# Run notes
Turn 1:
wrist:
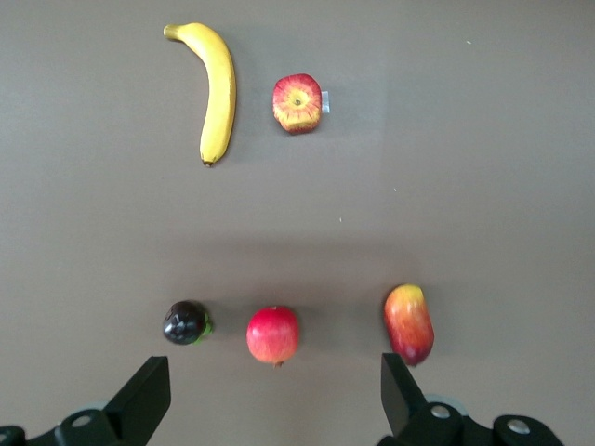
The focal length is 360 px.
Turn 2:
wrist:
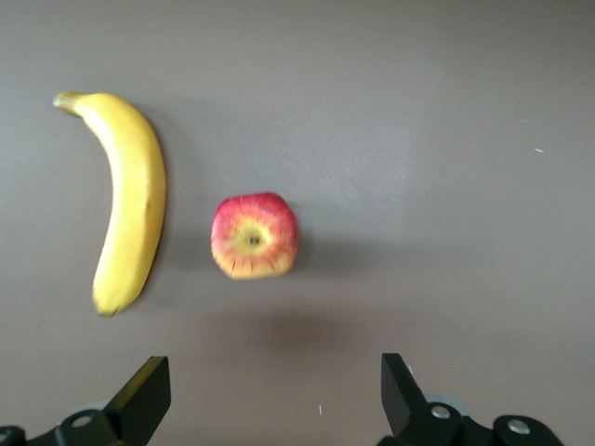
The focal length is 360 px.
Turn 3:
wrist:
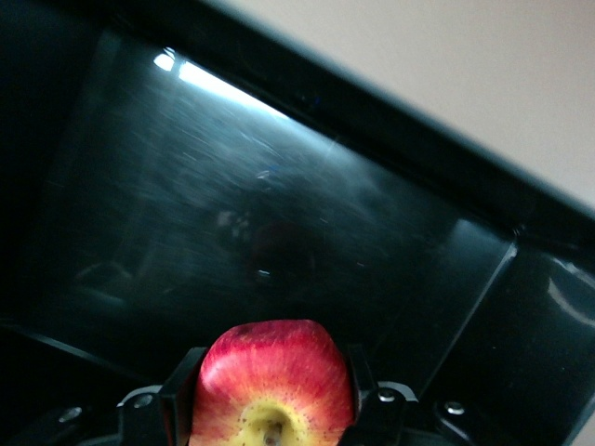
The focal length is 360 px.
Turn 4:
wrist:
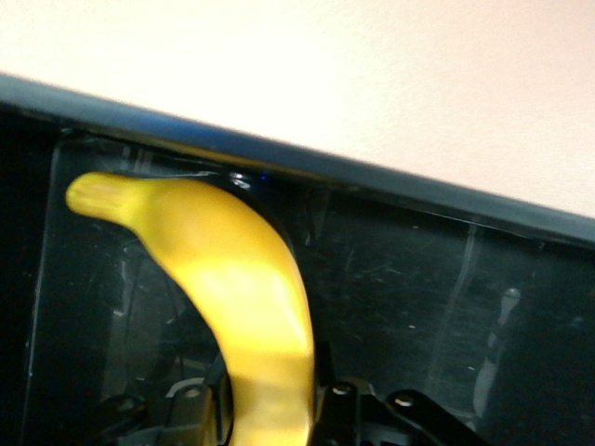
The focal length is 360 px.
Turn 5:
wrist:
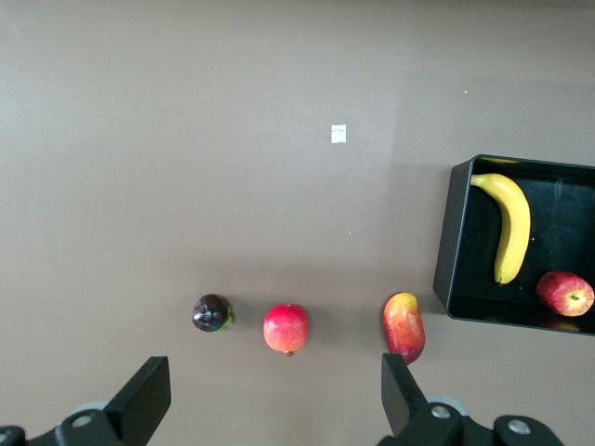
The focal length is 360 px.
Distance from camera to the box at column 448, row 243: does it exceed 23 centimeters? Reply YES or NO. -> YES
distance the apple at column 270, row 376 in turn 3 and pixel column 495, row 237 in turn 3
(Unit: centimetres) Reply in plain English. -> That's roughly 20.1 centimeters.
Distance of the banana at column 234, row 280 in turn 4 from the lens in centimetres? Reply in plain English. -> Roughly 12.0 centimeters.
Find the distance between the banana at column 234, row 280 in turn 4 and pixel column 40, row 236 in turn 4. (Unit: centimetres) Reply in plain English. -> Close to 9.5 centimeters.
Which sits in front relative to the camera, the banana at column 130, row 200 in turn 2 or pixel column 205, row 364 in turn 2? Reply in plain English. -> Pretty sure it's the banana at column 130, row 200 in turn 2.
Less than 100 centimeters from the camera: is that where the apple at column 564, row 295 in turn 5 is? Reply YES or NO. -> YES
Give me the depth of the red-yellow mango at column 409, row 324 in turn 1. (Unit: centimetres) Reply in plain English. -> The camera is 50.3 centimeters from the red-yellow mango at column 409, row 324 in turn 1.
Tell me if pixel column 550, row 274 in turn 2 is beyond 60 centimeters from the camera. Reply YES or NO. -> NO
